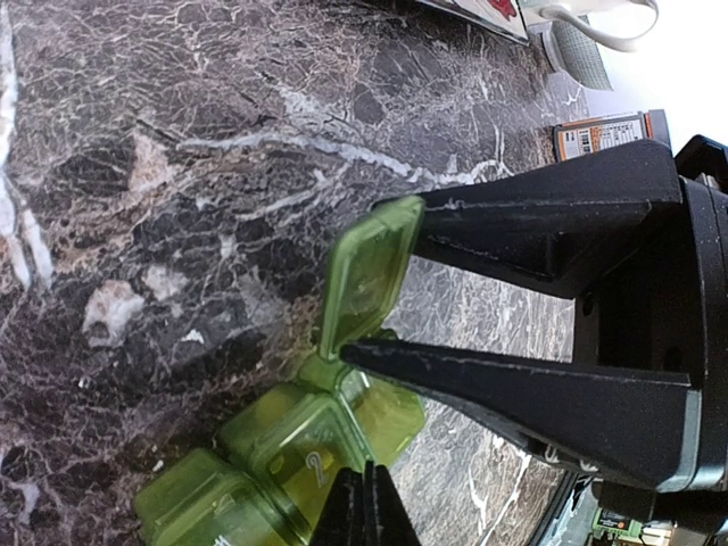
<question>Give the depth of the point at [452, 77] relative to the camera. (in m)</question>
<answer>About 0.183 m.</answer>
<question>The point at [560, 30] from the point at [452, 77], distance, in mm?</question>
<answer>About 231 mm.</answer>
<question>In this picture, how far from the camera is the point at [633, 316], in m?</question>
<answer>About 0.092 m.</answer>
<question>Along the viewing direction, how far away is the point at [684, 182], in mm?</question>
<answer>About 68 mm.</answer>
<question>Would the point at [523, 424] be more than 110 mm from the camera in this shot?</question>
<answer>Nope.</answer>
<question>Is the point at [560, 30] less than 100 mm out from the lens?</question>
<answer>Nope.</answer>
